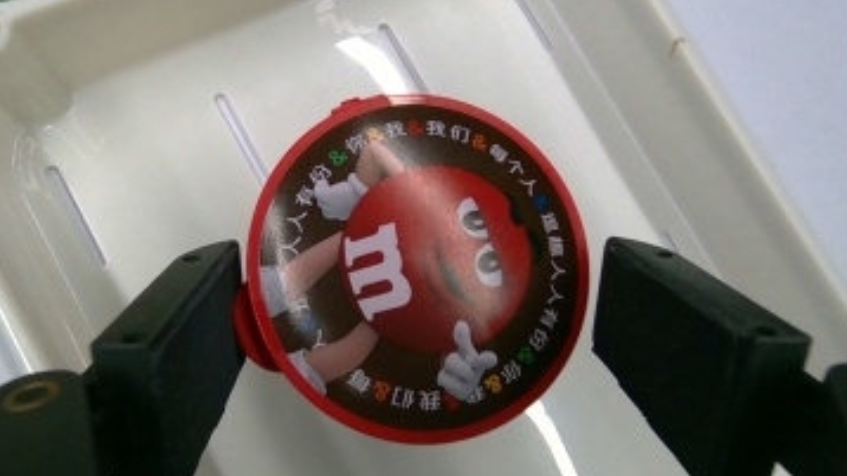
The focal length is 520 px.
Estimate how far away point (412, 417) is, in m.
0.077
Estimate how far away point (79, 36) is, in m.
0.142
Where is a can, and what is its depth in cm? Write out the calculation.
Position in the image: (415, 271)
Endpoints: (262, 190), (573, 346)
Span in the image = sqrt((573 - 262)^2 + (346 - 190)^2) = 348 px
Actual span: about 5.5 cm
Distance from the camera = focal length * actual span / span in the image = 520 * 5.5 / 348 = 8.2 cm
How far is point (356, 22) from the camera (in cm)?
18.5
